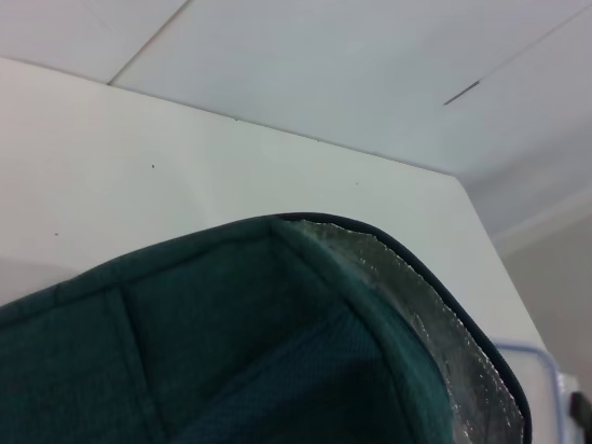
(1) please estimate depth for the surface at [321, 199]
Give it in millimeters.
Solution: 645 mm
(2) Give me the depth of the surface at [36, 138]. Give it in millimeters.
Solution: 409 mm
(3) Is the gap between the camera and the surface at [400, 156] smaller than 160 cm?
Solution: Yes
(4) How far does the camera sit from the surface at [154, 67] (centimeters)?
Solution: 49 cm
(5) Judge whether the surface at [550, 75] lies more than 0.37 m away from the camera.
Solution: Yes
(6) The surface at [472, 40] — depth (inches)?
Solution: 24 in
